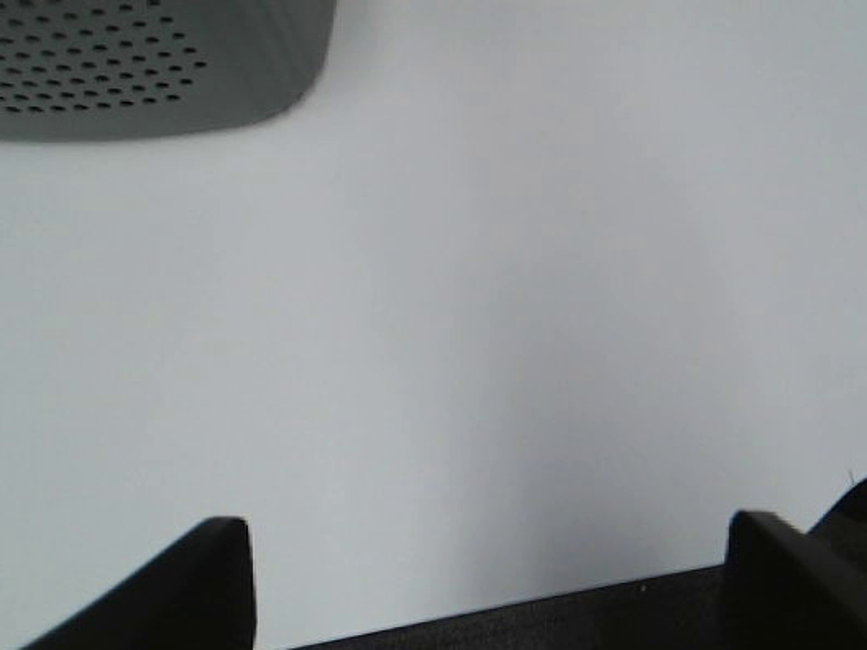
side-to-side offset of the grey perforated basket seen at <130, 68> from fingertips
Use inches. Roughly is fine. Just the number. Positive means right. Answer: -5
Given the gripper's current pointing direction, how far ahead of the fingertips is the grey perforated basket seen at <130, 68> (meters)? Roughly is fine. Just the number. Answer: 0.24
